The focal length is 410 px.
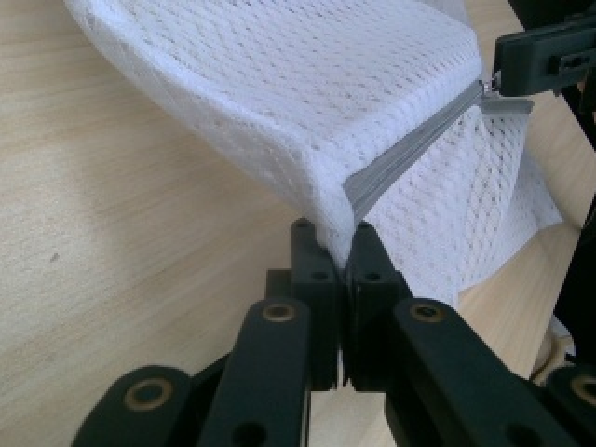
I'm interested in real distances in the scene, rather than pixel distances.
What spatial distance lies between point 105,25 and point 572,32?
0.615 feet

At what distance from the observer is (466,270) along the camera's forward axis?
0.712 ft

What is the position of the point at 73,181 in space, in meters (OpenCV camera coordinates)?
(-0.062, -0.012, 0.111)

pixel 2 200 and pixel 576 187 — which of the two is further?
pixel 576 187

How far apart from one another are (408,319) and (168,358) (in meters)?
0.073

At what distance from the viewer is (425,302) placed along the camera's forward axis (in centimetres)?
7.4

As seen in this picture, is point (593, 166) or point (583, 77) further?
point (593, 166)

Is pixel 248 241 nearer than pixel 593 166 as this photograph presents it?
Yes

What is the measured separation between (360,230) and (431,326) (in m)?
0.036

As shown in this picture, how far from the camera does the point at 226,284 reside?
0.130 metres

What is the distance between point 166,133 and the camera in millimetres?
134

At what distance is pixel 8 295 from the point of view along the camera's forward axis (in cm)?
9.4

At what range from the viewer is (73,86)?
4.69 inches

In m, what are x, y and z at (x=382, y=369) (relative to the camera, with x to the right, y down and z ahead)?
(0.016, 0.028, 0.078)

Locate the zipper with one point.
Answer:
(416, 148)

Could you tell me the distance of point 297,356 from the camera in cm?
6.1

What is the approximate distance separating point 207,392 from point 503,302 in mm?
228

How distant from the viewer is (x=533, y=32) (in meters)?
0.184
